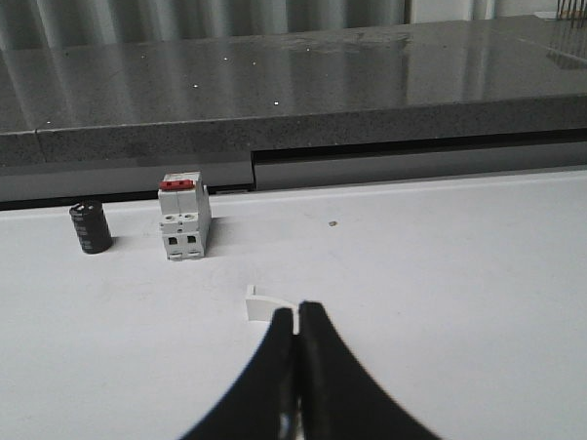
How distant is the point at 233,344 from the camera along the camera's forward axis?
1.193 ft

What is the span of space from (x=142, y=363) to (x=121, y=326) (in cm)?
5.0

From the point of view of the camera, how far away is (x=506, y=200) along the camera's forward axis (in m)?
0.531

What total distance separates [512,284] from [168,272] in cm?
30.3

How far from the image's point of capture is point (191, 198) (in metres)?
0.450

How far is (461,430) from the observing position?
0.953 ft

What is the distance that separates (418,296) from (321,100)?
0.272m

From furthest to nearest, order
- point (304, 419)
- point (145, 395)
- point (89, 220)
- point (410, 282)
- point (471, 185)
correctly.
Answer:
1. point (471, 185)
2. point (89, 220)
3. point (410, 282)
4. point (145, 395)
5. point (304, 419)

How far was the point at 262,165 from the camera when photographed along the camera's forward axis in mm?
565

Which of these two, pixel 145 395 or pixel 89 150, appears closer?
pixel 145 395

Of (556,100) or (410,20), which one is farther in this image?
(410,20)

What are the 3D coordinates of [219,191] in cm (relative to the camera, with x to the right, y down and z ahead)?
(-8.9, -3.4, 58.0)

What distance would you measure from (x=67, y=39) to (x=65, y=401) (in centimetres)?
90.6

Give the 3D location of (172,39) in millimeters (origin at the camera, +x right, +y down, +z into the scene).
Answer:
(-258, -383, 1020)

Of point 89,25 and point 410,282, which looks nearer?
point 410,282

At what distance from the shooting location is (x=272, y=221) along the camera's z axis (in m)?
0.519

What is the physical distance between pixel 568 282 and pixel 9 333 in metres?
0.459

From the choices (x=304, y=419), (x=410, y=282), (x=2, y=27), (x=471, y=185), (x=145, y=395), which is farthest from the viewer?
(x=2, y=27)

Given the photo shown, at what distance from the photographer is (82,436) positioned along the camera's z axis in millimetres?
302

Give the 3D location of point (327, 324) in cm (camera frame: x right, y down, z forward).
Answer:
(0.7, 2.2, 10.0)

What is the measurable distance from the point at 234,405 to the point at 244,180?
503mm

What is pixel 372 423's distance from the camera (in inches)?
2.65

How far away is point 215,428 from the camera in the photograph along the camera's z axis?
0.222 feet
